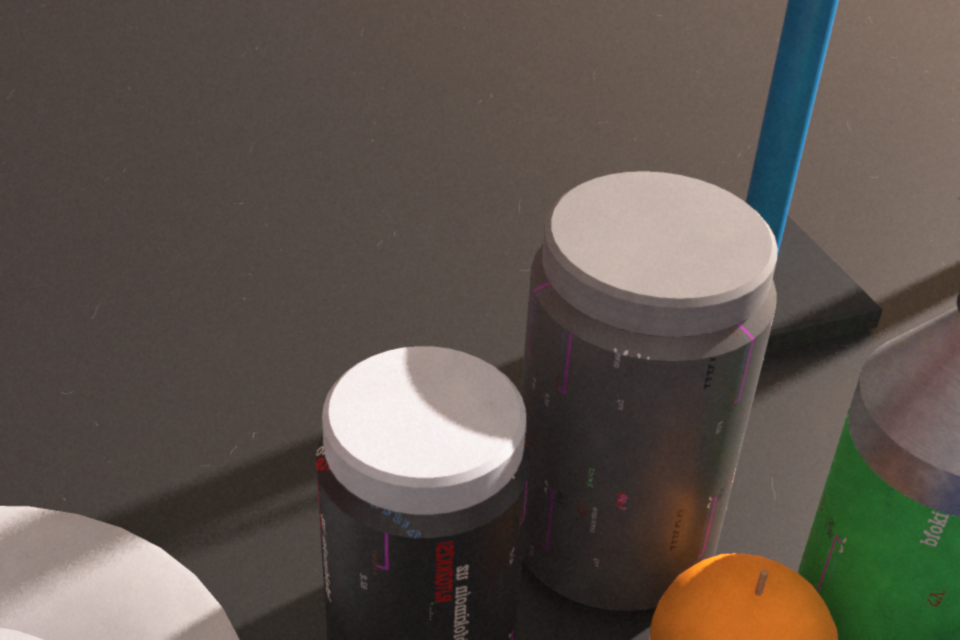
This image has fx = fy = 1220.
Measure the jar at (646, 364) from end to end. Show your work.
Physical size ~ 15.8 cm
Opposite edges: (626, 610), (662, 173)
Size in pixels = sqrt((662 - 626)**2 + (610 - 173)**2) = 438 px
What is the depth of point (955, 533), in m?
0.37
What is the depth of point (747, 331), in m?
0.38
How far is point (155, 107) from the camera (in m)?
0.73
